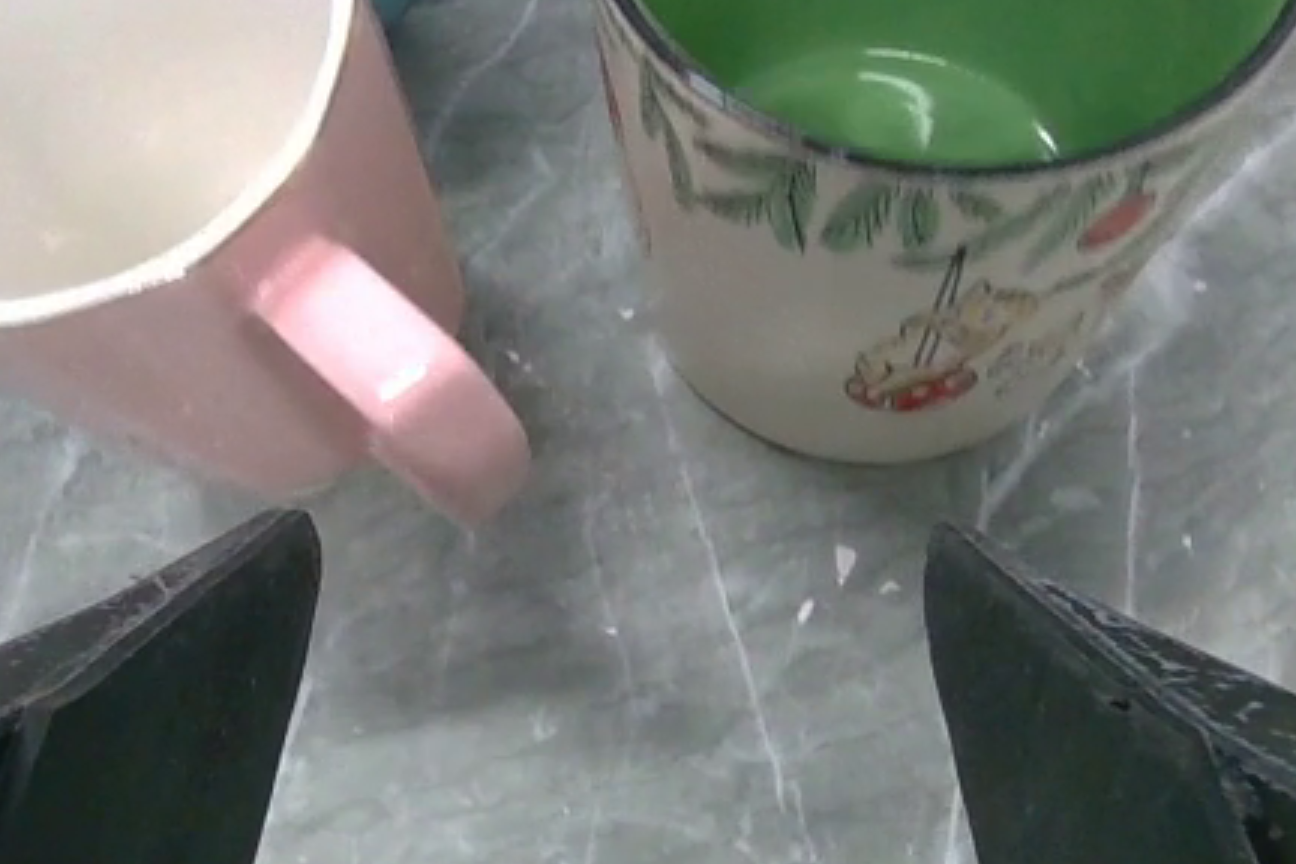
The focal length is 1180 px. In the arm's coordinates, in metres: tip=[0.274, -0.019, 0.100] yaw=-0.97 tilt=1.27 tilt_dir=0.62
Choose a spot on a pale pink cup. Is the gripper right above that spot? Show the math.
Pale pink cup: pixel (82, 112)
Going straight down, the gripper lands at: (673, 680)
Error right in the image ≈ -0.098 m
Error up in the image ≈ 0.084 m
Image right, in the arm's axes = (cos(yaw), sin(yaw)) = (cos(-0.97), sin(-0.97)) = (0.565, -0.825)
Image up, in the arm's axes = (-sin(yaw), cos(yaw)) = (0.825, 0.565)
Move = error right · image right + error up · image up = -0.098 · (0.565, -0.825) + 0.084 · (0.825, 0.565) = (0.014, 0.128) m
New position = tip + move = (0.274, -0.019) + (0.014, 0.128) = (0.288, 0.109) m
Distance to move = √(0.014² + 0.128²) = 0.129 m
Lined up (within 0.02 m)? 0.129 ≥ 0.02, so no
